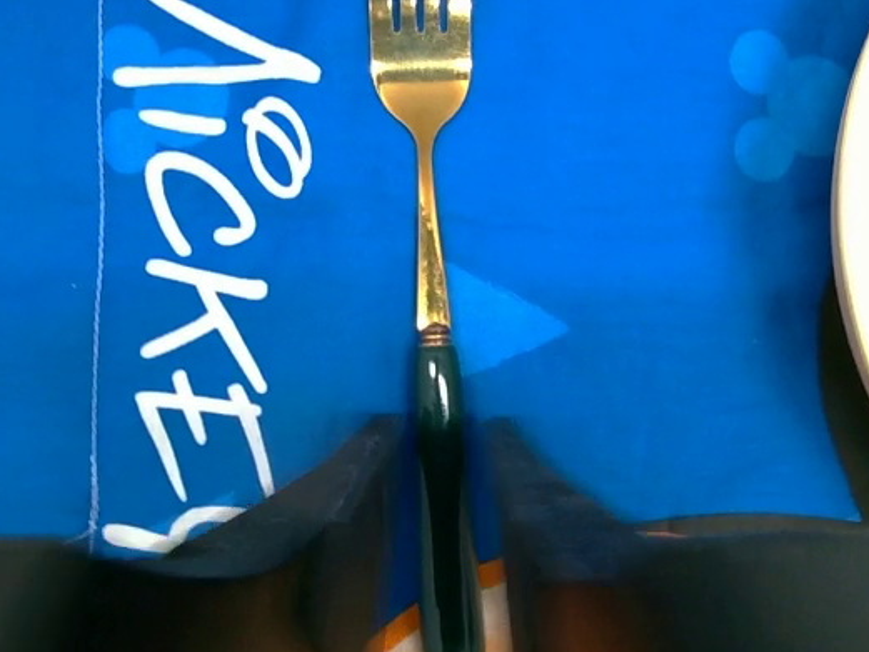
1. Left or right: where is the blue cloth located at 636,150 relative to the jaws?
Confirmed: right.
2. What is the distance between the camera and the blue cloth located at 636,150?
Depth: 6.2 inches.
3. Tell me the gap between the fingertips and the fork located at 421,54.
Something like 3.5 inches.
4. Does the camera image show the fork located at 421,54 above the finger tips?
Yes.
